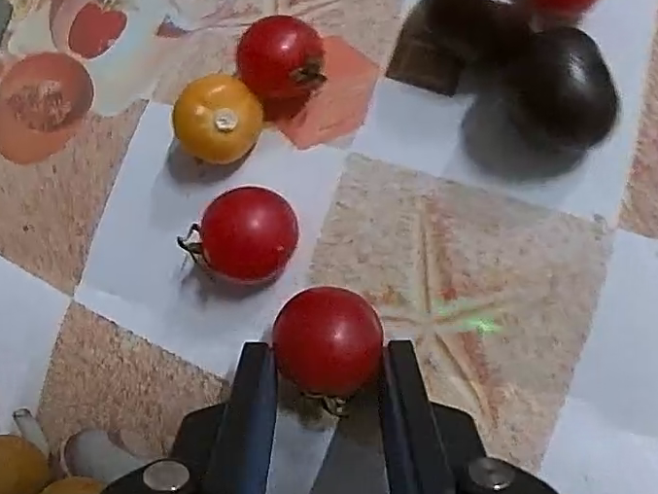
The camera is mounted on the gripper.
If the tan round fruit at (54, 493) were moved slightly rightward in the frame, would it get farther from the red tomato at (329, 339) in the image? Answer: No
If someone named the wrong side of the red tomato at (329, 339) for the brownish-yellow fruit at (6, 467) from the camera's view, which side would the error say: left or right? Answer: Right
